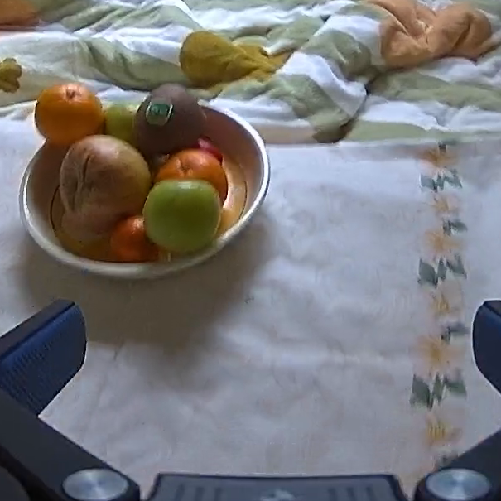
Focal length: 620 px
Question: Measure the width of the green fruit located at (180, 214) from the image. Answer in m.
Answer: Around 0.051 meters.

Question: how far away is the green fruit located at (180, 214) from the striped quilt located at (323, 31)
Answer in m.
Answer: Around 0.598 meters.

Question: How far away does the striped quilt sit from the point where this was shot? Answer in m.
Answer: Around 0.936 meters.

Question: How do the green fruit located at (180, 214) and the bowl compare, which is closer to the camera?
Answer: The green fruit.

